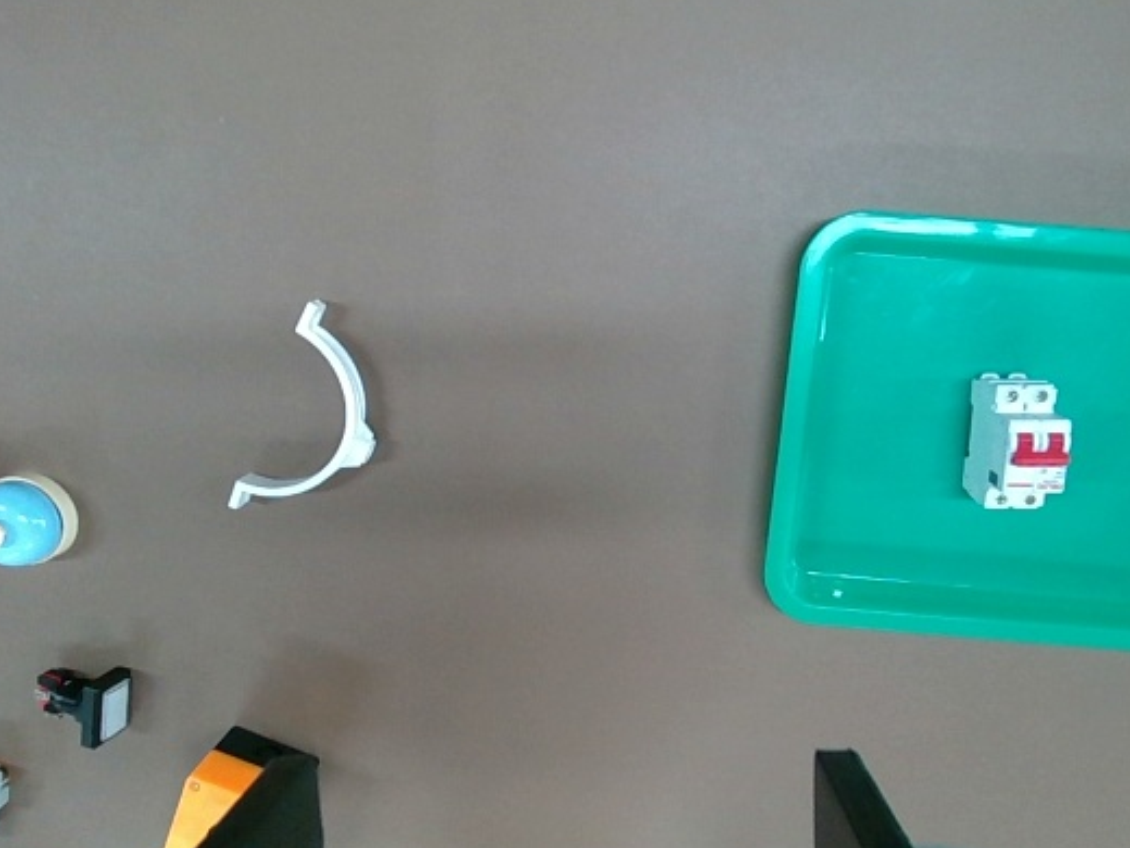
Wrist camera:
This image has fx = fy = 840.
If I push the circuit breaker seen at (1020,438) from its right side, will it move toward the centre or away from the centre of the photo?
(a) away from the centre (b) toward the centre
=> b
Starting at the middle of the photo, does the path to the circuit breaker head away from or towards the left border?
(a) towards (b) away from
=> b
